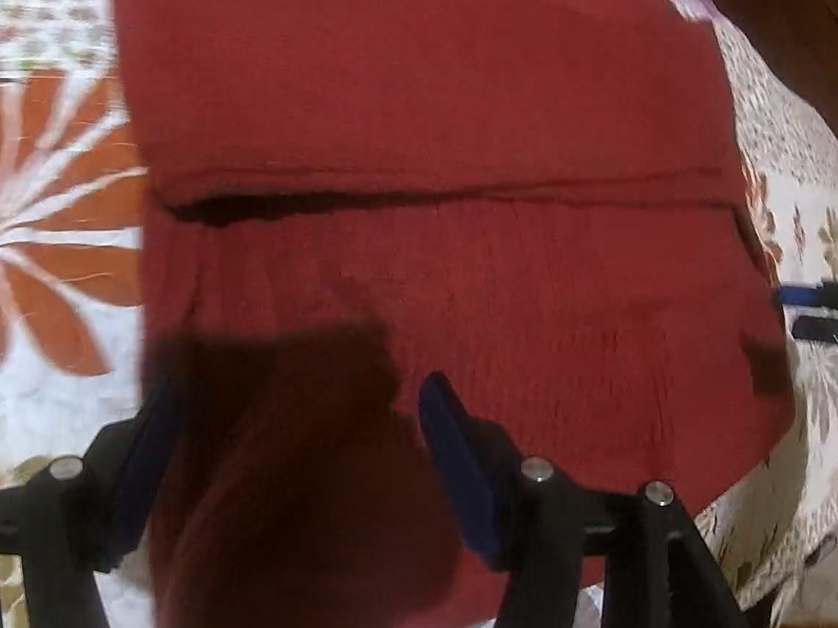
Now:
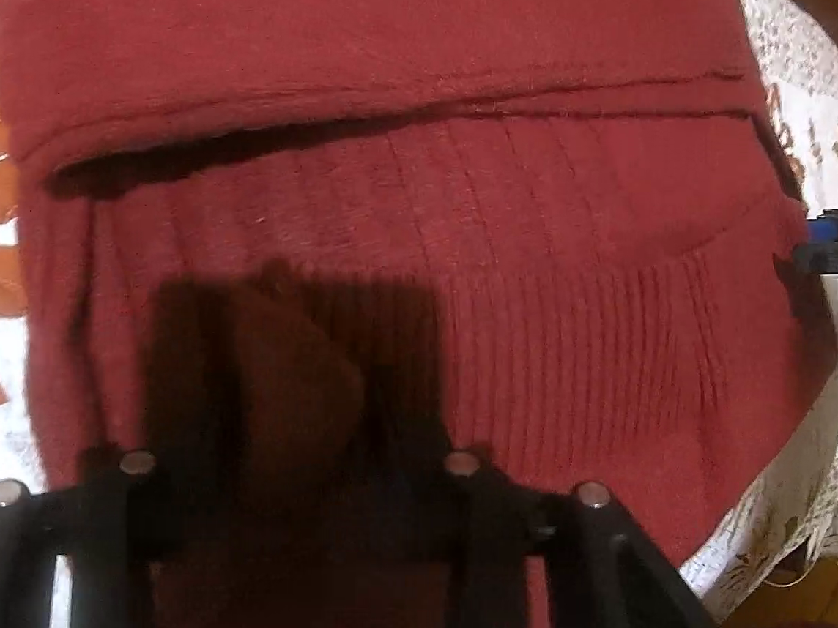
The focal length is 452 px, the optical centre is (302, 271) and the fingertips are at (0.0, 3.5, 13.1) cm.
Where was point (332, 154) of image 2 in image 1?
[389, 217]
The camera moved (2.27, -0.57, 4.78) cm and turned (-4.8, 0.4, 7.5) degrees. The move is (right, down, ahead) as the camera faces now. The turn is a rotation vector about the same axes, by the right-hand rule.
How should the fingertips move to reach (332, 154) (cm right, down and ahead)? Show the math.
In image 1: (389, 217)
Lens distortion: small
Corrected for the turn = (389, 217) rotated by (4.8, -0.4, -7.5) degrees = (377, 167)
Parallax in x = 377 - 332 = 45 px
Pixels from centre = 377 - 302 = 75 px
Depth = (focal length · move right - pixels from centre · move ahead) / parallax = (452 · 2.27 - 75 · 4.78) / 45 = (1026.04 - 358.5) / 45 = 667.54 / 45 = 14.8 cm
Right of the camera = (x - centre x) · depth / focal length = (332 - 302) · 14.8 / 452 = 1.0 cm
Down from the camera = (y - centre y) · depth / focal length = (154 - 271) · 14.8 / 452 = -3.8 cm
From the fingertips = (right, down, depth) - fingertips = (1.0, -3.8, 14.8) - (0.0, 3.5, 13.1) = (1.0, -7.3, 1.7) cm
Between the fingers? no
